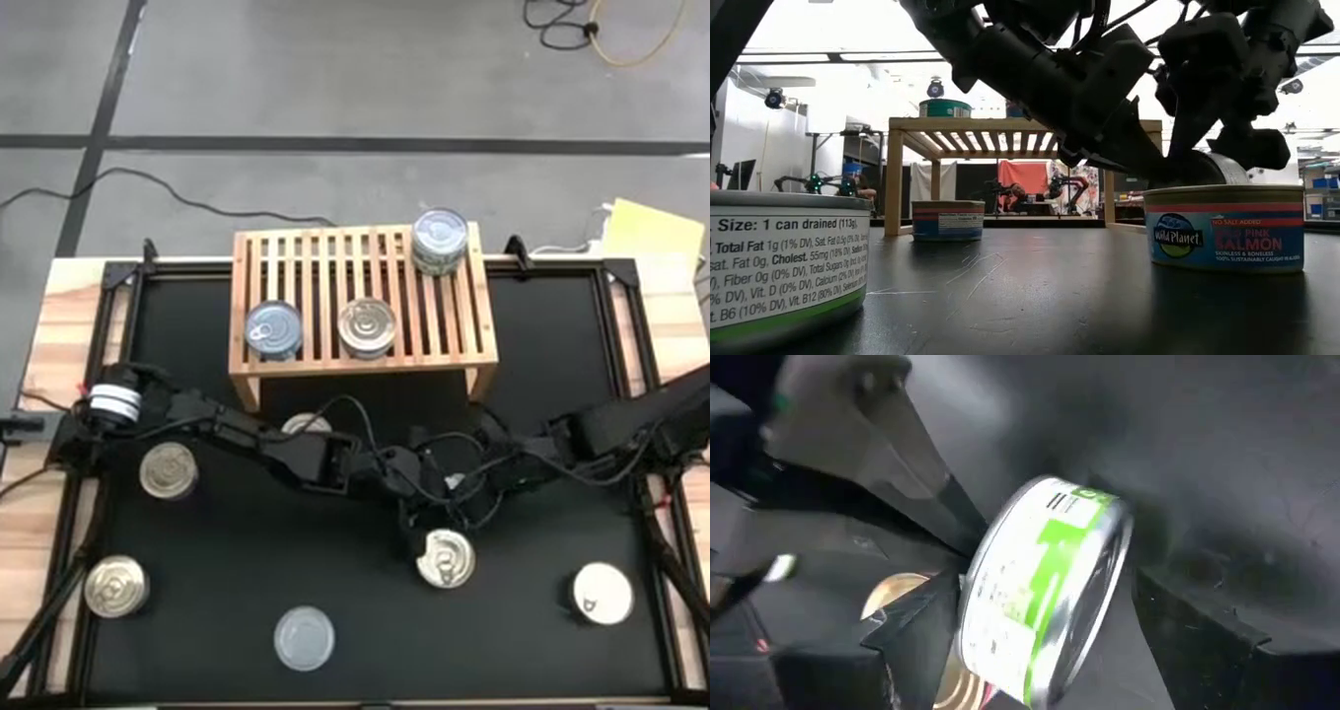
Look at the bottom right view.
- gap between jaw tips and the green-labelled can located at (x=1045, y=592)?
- 11 millimetres
